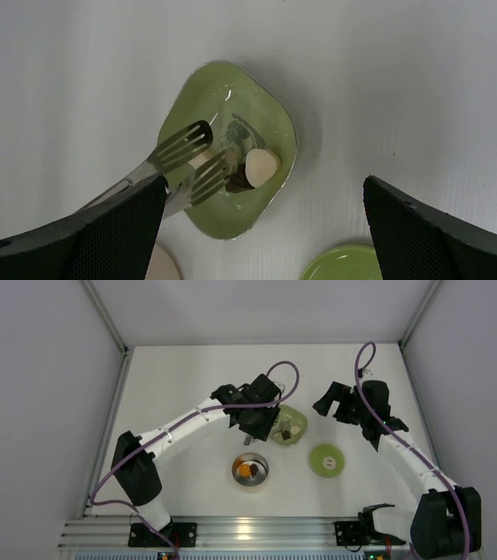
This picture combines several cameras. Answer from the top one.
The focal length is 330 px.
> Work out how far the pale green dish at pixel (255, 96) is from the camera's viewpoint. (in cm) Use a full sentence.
The pale green dish at pixel (255, 96) appears at a camera distance of 30.9 cm.
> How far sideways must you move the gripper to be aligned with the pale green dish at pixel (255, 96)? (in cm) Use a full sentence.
The lateral offset of the pale green dish at pixel (255, 96) from the gripper fingertips is 1.0 cm to the left.
